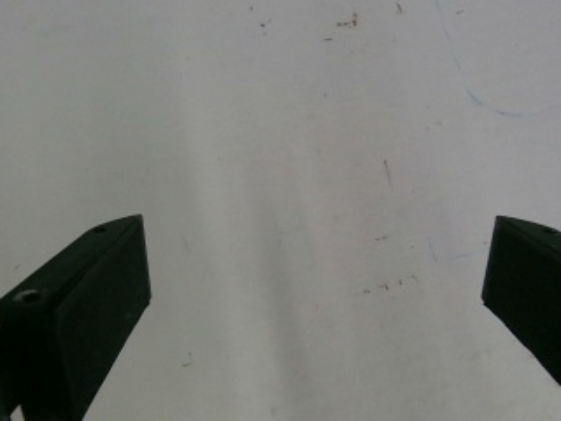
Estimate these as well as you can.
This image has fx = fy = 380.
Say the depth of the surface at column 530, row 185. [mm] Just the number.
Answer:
231
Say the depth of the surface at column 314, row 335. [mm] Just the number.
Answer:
213
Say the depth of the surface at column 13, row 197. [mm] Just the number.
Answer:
214
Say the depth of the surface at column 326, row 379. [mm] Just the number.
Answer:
211
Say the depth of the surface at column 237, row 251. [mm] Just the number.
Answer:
217
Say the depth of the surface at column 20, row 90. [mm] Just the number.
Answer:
222
